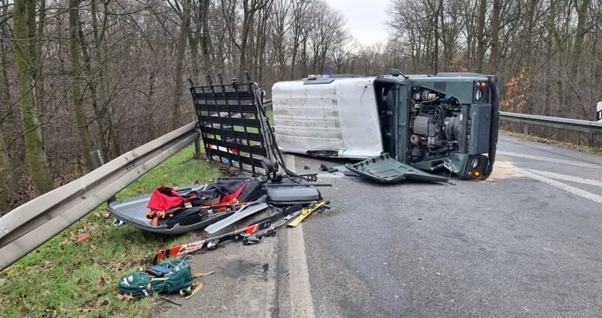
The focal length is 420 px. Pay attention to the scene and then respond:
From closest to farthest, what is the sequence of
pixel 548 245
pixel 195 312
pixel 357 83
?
pixel 195 312 < pixel 548 245 < pixel 357 83

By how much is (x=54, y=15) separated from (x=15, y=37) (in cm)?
126

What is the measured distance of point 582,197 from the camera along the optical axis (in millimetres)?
6031

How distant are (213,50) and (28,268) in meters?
25.2

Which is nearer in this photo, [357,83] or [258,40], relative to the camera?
[357,83]

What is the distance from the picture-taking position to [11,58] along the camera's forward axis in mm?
10852

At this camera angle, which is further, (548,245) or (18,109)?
(18,109)

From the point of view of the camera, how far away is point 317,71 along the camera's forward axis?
62562mm

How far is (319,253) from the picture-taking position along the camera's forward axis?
4.10 metres

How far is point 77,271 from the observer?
413 centimetres

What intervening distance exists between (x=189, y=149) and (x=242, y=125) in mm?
6257

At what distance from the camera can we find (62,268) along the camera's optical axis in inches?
173

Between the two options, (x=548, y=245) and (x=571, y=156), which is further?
(x=571, y=156)

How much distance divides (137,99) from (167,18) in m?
3.22

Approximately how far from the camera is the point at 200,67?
71.9 feet

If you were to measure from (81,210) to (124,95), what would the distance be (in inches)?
478

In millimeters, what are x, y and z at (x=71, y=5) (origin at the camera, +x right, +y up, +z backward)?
(-5201, 3470, -9594)

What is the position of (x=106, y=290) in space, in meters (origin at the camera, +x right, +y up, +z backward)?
(-1.57, -1.07, -3.43)

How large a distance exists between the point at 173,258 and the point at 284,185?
2.37 metres

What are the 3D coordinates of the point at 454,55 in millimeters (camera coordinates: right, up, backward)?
(14685, 9917, -40594)

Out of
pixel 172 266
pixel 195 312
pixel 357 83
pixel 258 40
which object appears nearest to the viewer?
pixel 195 312

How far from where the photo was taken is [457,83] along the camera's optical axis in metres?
7.20

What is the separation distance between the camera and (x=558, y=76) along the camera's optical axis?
1827 centimetres
